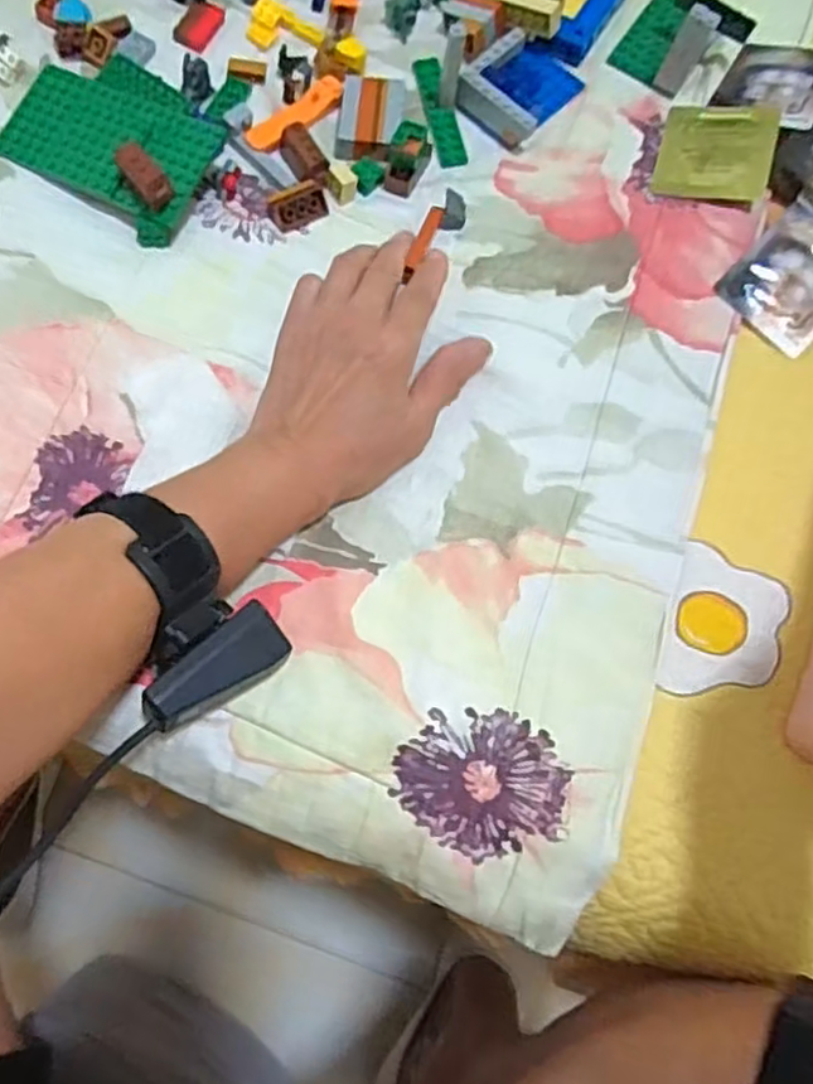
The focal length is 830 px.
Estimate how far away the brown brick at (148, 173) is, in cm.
44.7
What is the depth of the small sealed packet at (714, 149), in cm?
47.8
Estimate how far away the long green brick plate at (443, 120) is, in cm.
50.0
